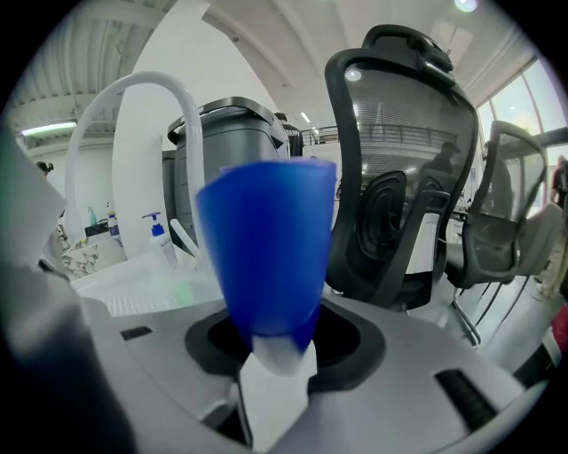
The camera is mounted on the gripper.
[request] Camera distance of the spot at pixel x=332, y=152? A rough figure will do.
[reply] Relative to the camera, the spot at pixel x=332, y=152 sits at a depth of 3.75 metres.
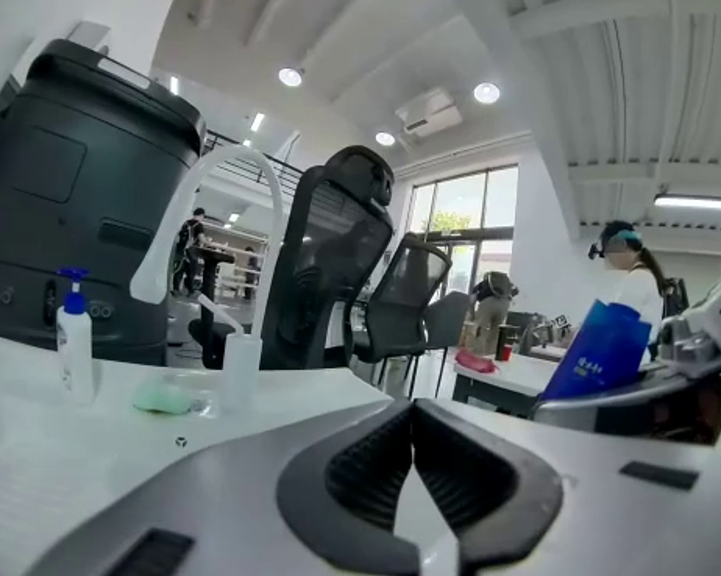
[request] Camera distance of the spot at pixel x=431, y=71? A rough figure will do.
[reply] Relative to the camera, the spot at pixel x=431, y=71 sits at a depth of 3.43 metres.
